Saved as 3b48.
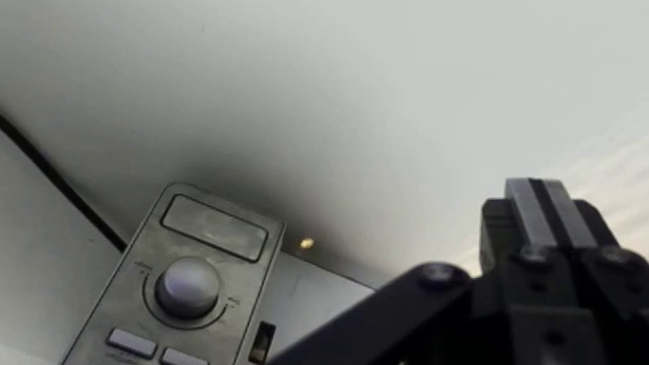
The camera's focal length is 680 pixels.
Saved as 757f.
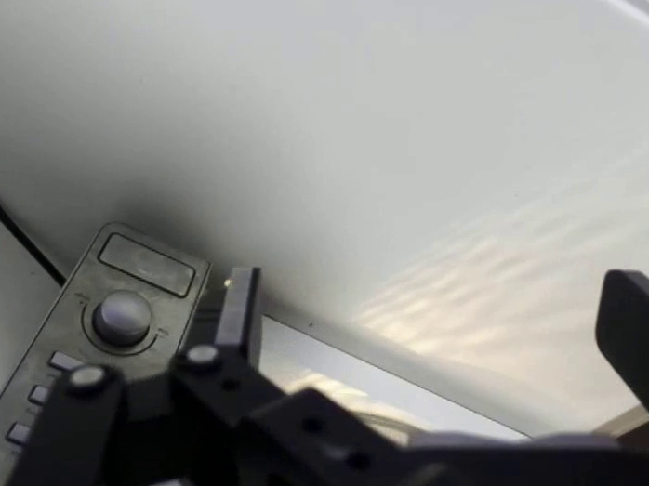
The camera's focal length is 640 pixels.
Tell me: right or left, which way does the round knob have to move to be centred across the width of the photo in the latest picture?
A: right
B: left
A

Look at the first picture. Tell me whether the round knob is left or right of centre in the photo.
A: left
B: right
A

